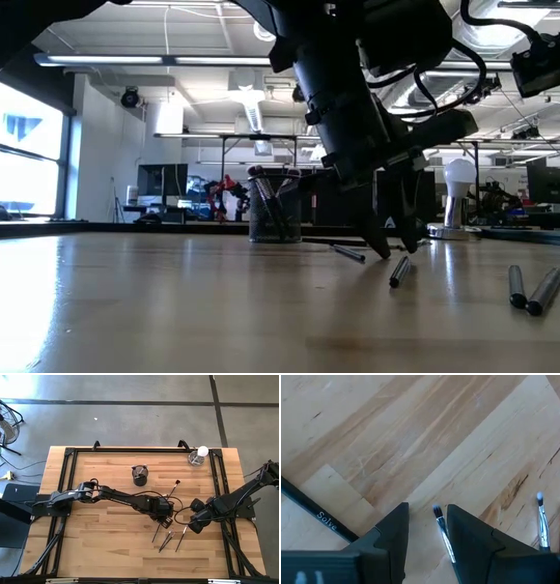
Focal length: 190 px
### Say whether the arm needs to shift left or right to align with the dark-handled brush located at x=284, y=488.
left

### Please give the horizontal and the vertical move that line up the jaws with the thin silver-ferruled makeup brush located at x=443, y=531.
6mm to the right / 8mm down

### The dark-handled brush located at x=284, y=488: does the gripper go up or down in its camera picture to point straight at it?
up

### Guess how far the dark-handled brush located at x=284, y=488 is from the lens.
83mm

